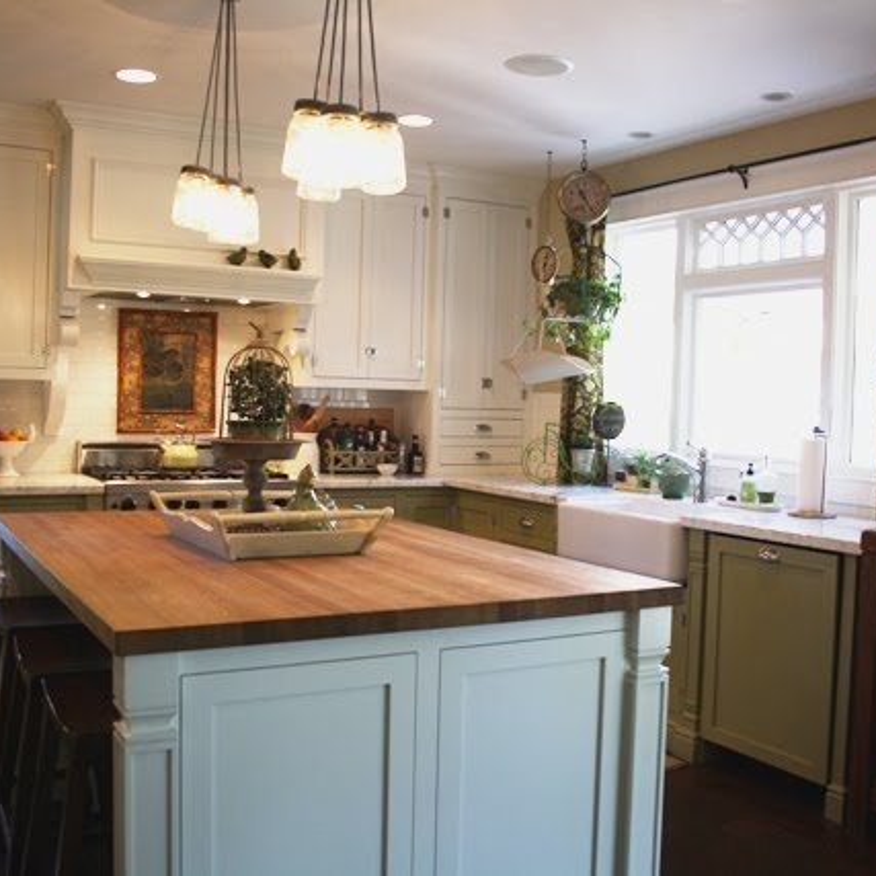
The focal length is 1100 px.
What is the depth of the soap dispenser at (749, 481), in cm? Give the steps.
Endpoints: (750, 463), (748, 504)
Actual size ≈ 16.8 cm
Size in the image = √((750 - 748)² + (504 - 463)²) = 41 px
Distance = focal length × actual size / size in the image = 1100 × 16.8 / 41 = 450.7 cm
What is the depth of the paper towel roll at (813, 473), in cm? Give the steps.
Endpoints: (815, 430), (812, 513)
Actual size ≈ 32.0 cm
Size in the image = √((815 - 812)² + (513 - 430)²) = 83 px
Distance = focal length × actual size / size in the image = 1100 × 32.0 / 83 = 424.1 cm
